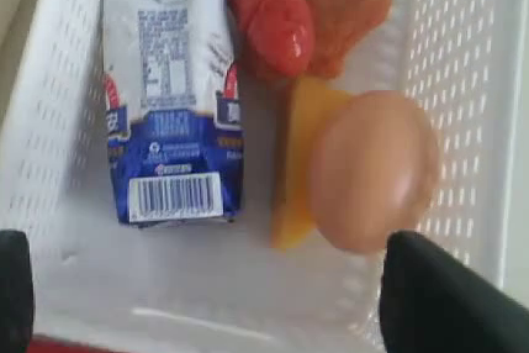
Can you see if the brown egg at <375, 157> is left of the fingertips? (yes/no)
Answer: no
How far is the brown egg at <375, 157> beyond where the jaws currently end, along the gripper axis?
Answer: approximately 3 inches
